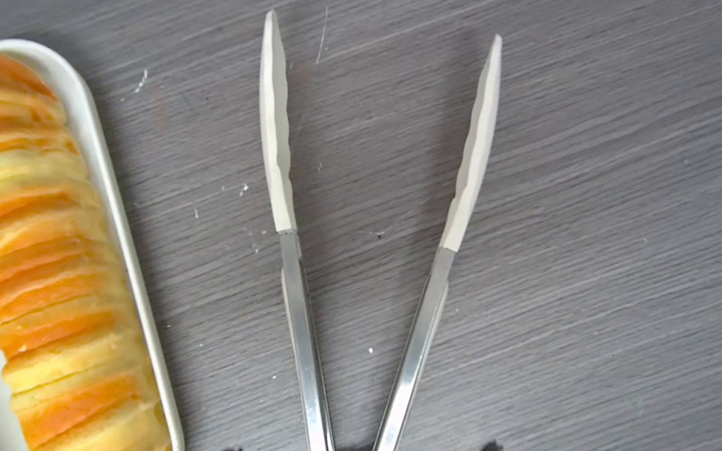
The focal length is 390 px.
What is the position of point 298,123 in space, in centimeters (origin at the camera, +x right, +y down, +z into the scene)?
(-3.1, -4.7, 19.7)

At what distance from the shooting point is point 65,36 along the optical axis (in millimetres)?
201

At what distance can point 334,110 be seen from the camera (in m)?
0.20

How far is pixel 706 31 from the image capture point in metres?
0.20

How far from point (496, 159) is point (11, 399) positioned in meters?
0.23

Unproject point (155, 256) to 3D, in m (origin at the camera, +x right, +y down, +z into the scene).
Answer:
(-0.100, 0.014, 0.191)

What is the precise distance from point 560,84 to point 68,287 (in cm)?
24.0

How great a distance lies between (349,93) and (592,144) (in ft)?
0.40

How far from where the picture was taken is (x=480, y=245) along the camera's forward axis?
192 mm

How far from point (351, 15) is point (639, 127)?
0.15 meters

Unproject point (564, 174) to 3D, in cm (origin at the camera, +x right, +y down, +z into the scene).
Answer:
(10.0, -2.3, 19.5)

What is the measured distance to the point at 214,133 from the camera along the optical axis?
197mm

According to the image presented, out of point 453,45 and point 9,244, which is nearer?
point 9,244

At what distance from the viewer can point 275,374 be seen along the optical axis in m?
0.19

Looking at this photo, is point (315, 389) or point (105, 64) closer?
point (315, 389)

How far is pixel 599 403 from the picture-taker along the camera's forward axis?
0.18 metres

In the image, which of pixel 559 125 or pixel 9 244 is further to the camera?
pixel 559 125

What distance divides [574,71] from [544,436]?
168mm

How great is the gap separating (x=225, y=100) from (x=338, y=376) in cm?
13.8

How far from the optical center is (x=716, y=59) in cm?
20.1

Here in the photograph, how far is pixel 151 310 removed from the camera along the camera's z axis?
18.8 centimetres
